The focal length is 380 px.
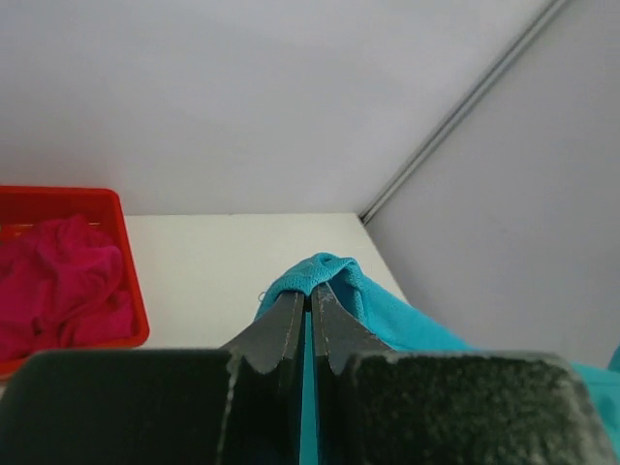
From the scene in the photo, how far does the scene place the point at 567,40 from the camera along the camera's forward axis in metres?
0.739

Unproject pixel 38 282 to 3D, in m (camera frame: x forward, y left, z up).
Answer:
(0.502, 0.357, -0.059)

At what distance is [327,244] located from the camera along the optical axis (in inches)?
38.60

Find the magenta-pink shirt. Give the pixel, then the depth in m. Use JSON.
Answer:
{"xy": [58, 281], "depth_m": 0.505}

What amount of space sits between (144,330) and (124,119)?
31.6 centimetres

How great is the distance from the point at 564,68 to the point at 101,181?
898mm

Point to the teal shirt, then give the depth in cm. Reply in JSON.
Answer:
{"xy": [320, 273], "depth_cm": 13.5}

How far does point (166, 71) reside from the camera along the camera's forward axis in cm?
54.3

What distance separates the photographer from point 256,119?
687mm

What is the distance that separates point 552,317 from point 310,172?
0.600m

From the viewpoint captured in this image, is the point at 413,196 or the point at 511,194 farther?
the point at 413,196

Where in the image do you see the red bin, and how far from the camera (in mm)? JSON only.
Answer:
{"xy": [131, 291], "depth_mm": 567}

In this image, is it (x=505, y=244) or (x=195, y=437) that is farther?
(x=505, y=244)

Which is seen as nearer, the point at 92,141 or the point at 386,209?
the point at 92,141

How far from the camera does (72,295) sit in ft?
1.664

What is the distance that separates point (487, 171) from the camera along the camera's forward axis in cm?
87.7

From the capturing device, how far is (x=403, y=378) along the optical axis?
0.033 metres

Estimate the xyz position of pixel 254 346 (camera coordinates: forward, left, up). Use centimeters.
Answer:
(8.0, 1.1, -2.3)

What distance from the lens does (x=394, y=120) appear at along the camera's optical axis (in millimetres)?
856

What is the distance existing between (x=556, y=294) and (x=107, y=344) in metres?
0.818
